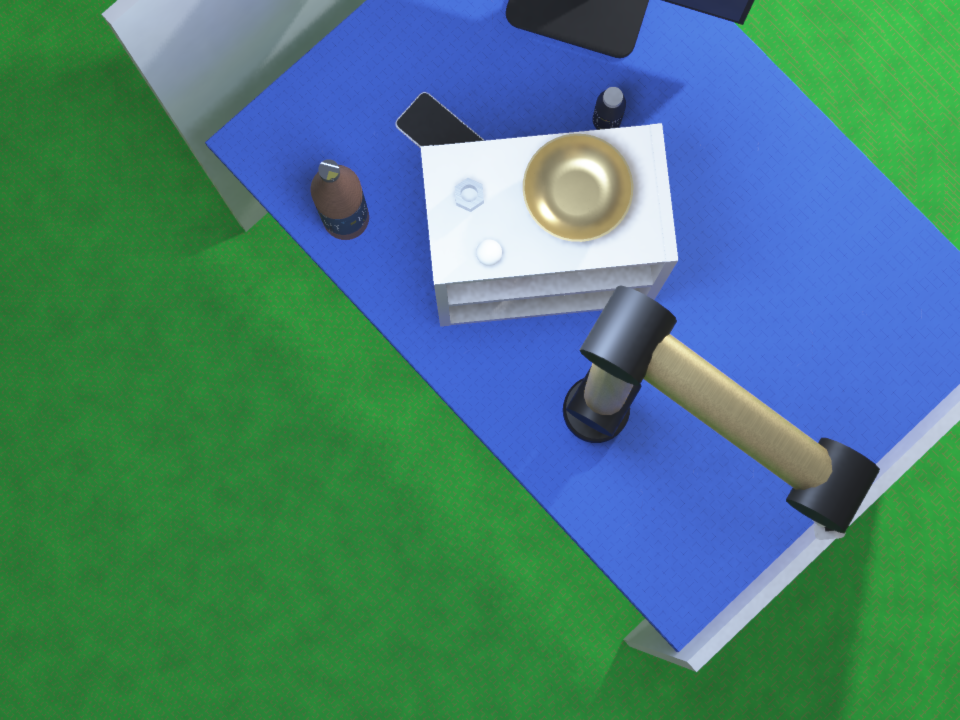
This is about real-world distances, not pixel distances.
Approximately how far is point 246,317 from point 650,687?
116.5cm

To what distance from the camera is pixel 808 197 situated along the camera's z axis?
263.0 cm

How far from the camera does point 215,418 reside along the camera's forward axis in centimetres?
348.1

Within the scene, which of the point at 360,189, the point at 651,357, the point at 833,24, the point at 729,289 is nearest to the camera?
the point at 651,357

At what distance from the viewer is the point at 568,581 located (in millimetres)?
3433

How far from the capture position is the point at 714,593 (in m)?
2.542

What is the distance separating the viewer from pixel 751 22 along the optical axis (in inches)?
141.90

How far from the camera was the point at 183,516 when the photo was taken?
345.2 cm

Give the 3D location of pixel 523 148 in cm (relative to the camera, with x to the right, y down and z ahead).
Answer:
(6.1, -29.5, 226.7)

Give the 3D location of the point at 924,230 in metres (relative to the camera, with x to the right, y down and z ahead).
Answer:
(0.717, -0.209, 2.623)

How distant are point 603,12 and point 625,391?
800 mm

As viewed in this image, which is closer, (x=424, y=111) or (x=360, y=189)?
(x=360, y=189)

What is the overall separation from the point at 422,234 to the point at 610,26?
1.514ft

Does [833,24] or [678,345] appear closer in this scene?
[678,345]

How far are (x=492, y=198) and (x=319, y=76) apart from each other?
0.544 metres

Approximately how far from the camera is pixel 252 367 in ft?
11.470

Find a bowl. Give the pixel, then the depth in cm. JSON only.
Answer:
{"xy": [577, 187], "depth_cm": 225.5}

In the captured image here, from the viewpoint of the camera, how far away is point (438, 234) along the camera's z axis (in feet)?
7.380
